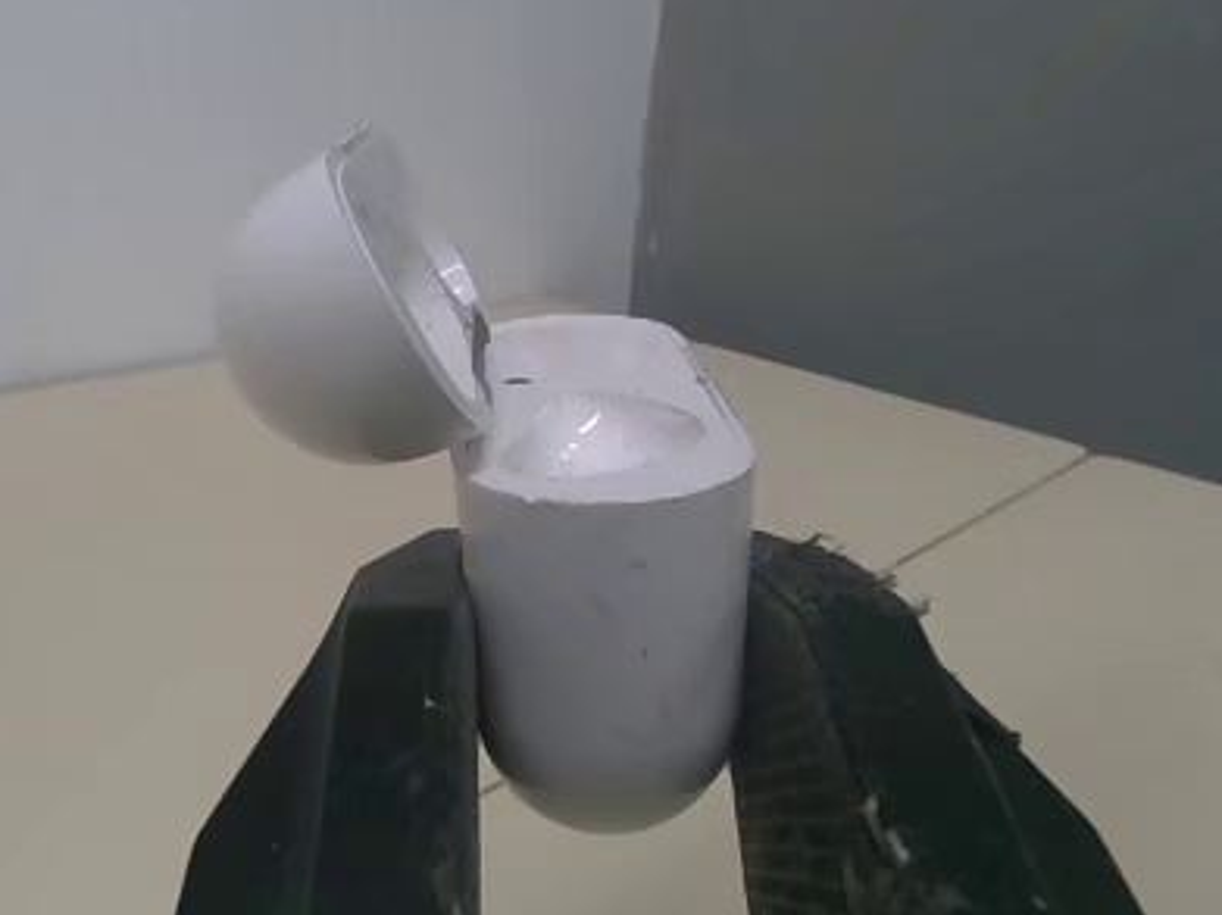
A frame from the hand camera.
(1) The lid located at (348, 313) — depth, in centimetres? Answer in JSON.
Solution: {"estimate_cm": 7.6}
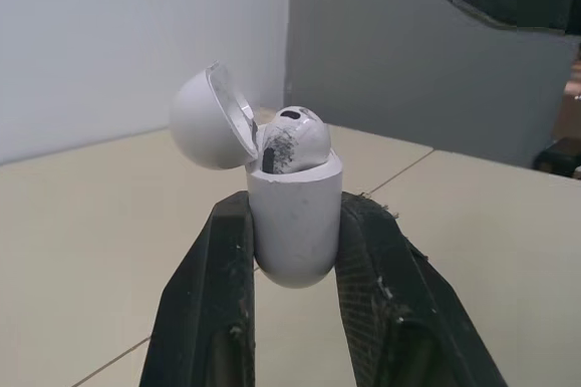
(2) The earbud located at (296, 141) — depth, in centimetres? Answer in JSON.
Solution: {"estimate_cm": 7.7}
